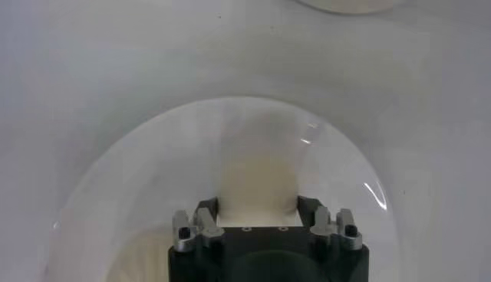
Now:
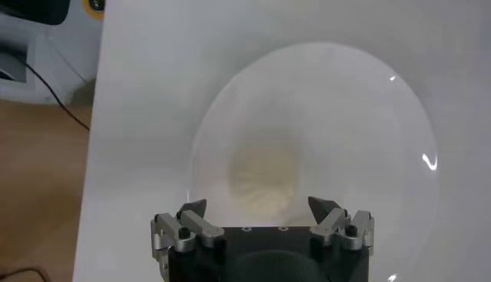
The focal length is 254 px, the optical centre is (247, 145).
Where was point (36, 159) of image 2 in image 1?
out of view
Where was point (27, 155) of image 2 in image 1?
out of view
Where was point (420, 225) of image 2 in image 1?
out of view
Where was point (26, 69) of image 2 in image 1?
out of view
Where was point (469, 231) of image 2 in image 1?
out of view
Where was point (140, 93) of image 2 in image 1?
out of view
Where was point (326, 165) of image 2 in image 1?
hidden
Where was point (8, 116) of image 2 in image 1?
out of view
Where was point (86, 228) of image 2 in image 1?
out of view
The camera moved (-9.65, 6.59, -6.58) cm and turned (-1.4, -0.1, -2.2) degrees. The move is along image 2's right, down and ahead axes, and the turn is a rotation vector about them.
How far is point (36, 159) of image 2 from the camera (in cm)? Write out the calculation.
Same point in image 1: out of view, so can't triangulate
Estimated depth ≈ 86.3 cm
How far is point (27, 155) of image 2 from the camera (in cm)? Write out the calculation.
Same point in image 1: out of view, so can't triangulate
Estimated depth ≈ 85.9 cm
